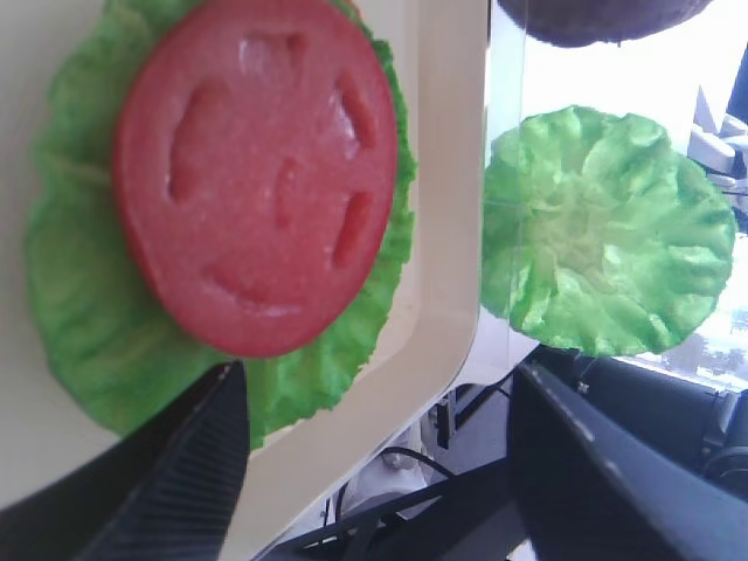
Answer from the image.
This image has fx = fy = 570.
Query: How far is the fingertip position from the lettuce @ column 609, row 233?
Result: 0.170 m
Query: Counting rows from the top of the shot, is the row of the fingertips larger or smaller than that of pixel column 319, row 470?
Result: Smaller
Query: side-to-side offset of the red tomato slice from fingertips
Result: Left: 0.025 m
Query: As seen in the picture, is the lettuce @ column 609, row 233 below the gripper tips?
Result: No
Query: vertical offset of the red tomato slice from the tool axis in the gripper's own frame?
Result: Up: 0.049 m
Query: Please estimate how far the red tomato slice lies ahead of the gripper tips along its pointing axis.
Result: 0.014 m
